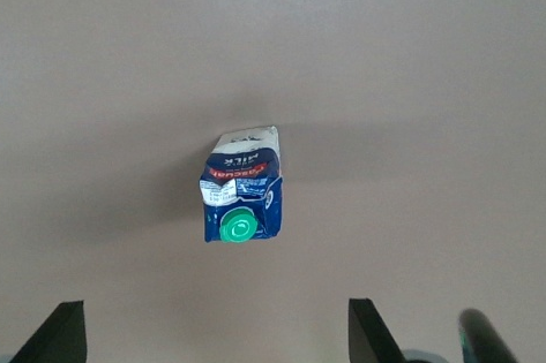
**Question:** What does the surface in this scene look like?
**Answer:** It is a plain, smooth, light greyish-beige surface.

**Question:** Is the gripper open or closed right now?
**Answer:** The gripper is open, with its dark fingers spread apart.

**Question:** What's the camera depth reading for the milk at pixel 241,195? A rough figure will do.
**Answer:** 40 cm

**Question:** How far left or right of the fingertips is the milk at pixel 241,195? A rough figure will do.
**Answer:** 1 cm to the right

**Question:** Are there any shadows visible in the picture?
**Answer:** Yes, soft shadows spread out across the surface.

